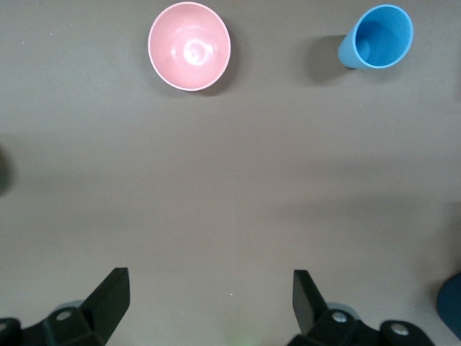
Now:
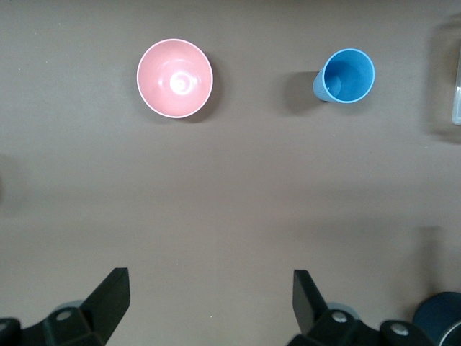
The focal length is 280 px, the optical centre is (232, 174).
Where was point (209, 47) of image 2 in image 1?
[225, 11]
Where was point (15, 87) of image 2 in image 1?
[20, 62]
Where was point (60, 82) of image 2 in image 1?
[66, 55]
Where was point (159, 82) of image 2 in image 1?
[172, 52]
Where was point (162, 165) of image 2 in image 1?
[177, 141]
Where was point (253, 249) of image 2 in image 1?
[273, 227]
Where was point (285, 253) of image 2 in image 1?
[307, 230]
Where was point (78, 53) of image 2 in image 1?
[84, 22]
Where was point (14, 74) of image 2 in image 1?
[18, 48]
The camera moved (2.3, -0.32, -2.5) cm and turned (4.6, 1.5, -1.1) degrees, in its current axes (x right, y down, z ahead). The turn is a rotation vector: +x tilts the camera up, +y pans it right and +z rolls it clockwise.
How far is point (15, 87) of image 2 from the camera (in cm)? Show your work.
In image 1: (20, 62)
Lens distortion: small
With the camera's turn undone = (20, 62) rotated by (-4.6, -1.5, 1.1) degrees = (17, 81)
Parallax in y = 81 - 87 = -6 px, too small to triangulate
Depth by eye ≈ 55.0 cm
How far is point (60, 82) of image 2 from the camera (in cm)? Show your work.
In image 1: (66, 55)
Lens distortion: small
With the camera's turn undone = (66, 55) rotated by (-4.6, -1.5, 1.1) degrees = (63, 76)
Parallax in y = 76 - 82 = -6 px, too small to triangulate
Depth by eye ≈ 54.7 cm
